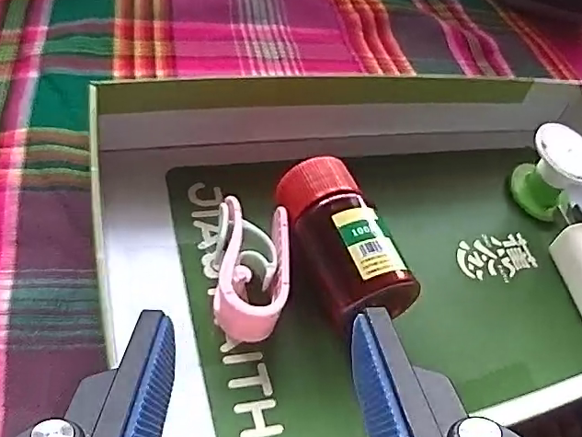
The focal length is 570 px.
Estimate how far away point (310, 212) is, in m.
0.19
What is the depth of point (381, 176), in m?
0.24
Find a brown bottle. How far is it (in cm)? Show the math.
Position in the image: (349, 258)
Endpoints: (301, 267), (378, 221)
Apparent size = √((378 - 301)² + (267 - 221)²) = 90 px
Actual size ≈ 2.9 cm
Depth = focal length × actual size / apparent size = 570 × 2.9 / 90 = 18.4 cm
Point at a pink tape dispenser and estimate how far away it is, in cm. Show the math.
Position in the image: (262, 266)
Endpoints: (219, 268), (288, 274)
Apparent size = √((288 - 219)² + (274 - 268)²) = 69 px
Actual size ≈ 2.2 cm
Depth = focal length × actual size / apparent size = 570 × 2.2 / 69 = 18.2 cm
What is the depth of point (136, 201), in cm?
20.9
